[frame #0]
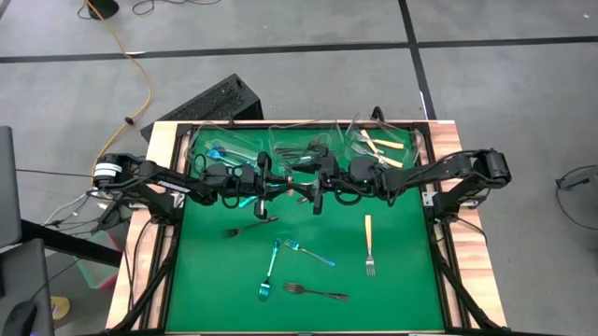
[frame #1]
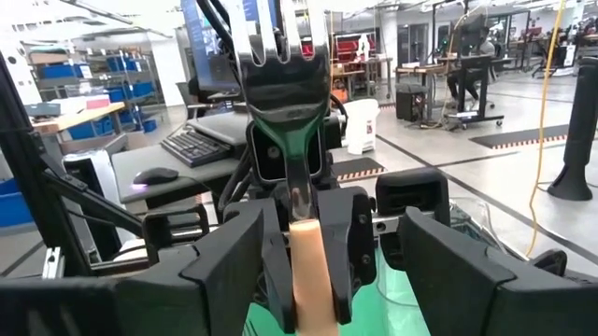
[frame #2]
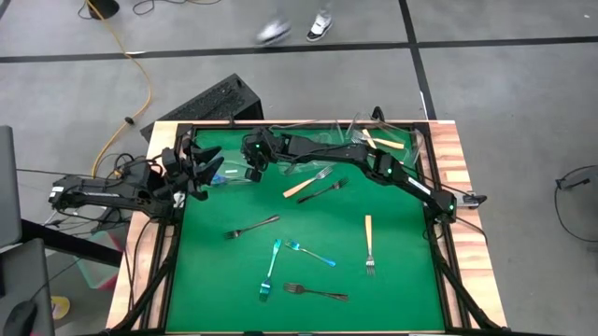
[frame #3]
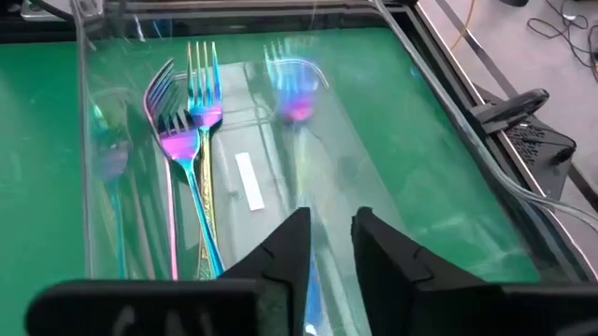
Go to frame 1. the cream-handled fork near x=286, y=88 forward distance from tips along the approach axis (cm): 1.7
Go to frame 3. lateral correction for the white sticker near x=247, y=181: left
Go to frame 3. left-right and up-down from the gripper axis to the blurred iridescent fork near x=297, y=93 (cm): 1.5 left, 2.6 up
